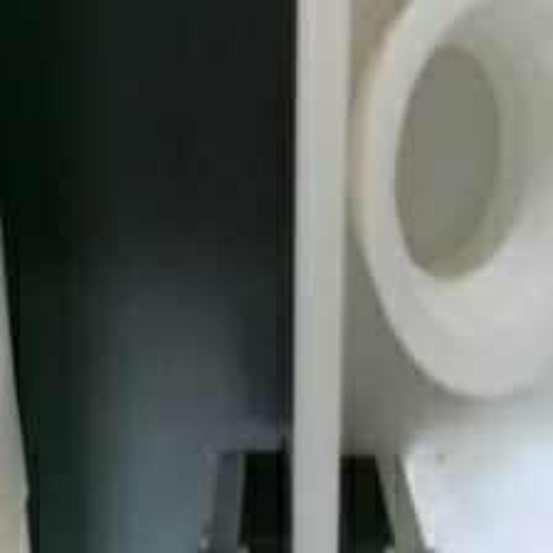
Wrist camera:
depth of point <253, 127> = 9 cm.
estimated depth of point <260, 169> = 9 cm.
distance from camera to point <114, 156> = 9 cm.
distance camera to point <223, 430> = 10 cm.
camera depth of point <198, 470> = 10 cm.
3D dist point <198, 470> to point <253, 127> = 5 cm.
